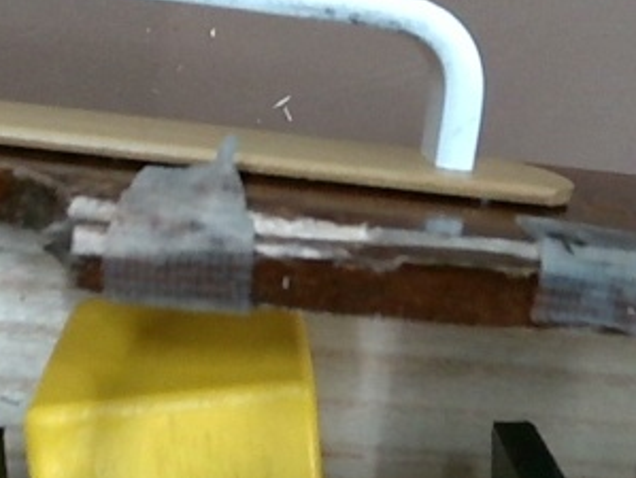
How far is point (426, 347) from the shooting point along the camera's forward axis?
187 mm

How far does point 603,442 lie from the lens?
202 millimetres

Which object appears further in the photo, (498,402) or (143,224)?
(498,402)

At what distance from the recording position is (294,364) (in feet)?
0.466

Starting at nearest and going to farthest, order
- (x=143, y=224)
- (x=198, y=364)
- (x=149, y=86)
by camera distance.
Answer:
(x=143, y=224), (x=198, y=364), (x=149, y=86)

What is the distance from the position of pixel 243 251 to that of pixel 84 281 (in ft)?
0.069

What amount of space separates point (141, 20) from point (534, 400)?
0.586 ft

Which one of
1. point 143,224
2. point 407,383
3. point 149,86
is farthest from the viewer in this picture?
point 149,86

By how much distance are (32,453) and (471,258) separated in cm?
7.8

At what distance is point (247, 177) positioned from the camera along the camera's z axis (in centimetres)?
12.9

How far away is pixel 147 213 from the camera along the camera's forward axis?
111 mm

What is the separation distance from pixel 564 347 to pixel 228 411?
88 millimetres

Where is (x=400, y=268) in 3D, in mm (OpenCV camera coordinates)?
(11, 4, 111)

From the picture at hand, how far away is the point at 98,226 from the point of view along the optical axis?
11.2 centimetres

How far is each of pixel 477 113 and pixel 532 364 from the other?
73mm

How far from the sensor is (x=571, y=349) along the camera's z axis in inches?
7.53

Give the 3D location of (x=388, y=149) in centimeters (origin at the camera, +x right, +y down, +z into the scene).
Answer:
(1.3, -1.7, 15.4)

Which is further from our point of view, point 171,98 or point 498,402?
point 171,98

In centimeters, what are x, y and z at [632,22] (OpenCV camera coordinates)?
(11.6, -8.0, 29.7)

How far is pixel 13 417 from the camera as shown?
0.614ft

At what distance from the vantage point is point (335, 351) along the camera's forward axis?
0.607 feet

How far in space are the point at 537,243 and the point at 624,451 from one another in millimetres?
108
